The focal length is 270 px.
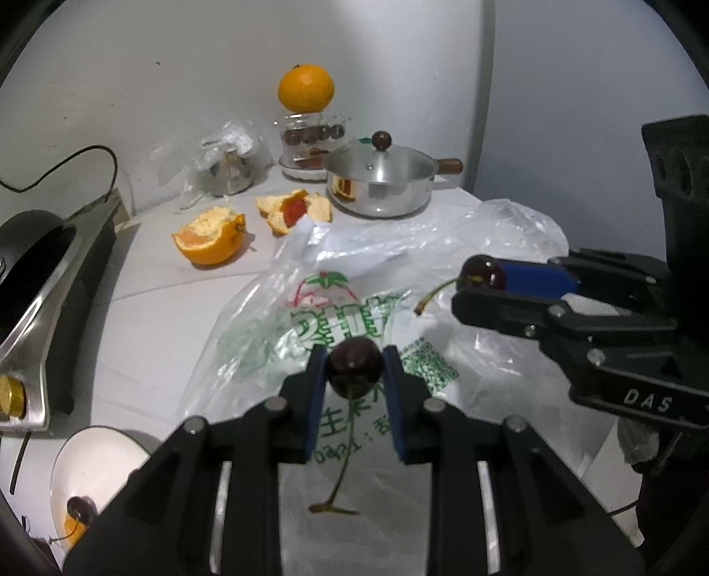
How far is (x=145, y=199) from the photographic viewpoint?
0.431 metres

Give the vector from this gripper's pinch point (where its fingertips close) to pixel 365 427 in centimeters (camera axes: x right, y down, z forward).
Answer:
(0.9, 6.6, 4.7)

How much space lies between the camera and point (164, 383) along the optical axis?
0.192 metres

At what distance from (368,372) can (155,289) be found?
0.308 meters

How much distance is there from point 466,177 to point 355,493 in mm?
957

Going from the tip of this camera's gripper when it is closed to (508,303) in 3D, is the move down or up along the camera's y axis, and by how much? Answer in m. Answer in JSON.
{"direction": "up", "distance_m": 0.028}

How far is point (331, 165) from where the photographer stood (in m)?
0.347

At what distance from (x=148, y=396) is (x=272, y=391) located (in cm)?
12.6

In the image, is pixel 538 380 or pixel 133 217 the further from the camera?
pixel 133 217

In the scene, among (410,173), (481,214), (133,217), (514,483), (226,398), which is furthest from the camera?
(133,217)

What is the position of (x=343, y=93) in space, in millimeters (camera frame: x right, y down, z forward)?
(-21, -434, 498)

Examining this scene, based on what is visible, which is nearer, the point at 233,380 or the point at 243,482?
the point at 243,482

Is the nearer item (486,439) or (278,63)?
(486,439)

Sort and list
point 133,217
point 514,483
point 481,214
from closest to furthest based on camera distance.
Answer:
point 514,483, point 481,214, point 133,217

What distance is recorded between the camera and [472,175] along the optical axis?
844 millimetres

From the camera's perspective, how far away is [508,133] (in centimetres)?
42.3

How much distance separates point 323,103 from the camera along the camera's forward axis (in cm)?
37.2

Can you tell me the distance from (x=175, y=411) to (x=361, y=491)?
0.161m

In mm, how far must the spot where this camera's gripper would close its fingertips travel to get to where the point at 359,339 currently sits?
21

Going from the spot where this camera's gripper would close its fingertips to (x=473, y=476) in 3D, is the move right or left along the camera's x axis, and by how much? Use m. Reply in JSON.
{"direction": "right", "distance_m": 0.028}

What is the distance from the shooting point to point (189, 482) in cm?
4.2

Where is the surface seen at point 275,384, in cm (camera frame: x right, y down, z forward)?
(-6.0, 7.5, 19.3)

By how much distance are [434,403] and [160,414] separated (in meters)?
0.224

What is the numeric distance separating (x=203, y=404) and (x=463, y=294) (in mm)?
168

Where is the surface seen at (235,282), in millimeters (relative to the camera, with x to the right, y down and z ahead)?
(-130, -4, 282)

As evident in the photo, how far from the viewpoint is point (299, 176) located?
0.450 meters

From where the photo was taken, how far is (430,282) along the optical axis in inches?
9.33
